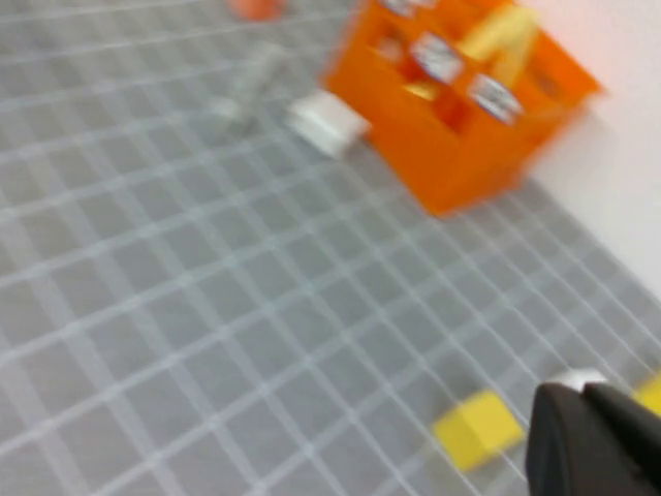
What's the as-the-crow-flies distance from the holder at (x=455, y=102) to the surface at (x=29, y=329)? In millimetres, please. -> Just about 383 mm.
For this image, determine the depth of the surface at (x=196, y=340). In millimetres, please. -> Its depth is about 410 mm.
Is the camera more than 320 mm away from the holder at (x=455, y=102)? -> Yes
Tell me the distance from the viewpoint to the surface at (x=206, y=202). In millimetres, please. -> 473 mm.
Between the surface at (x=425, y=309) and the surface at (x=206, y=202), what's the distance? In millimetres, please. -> The distance is about 190 mm.
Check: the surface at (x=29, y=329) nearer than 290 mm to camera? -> No
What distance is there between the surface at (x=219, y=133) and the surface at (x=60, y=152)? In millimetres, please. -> I'd say 125 mm.
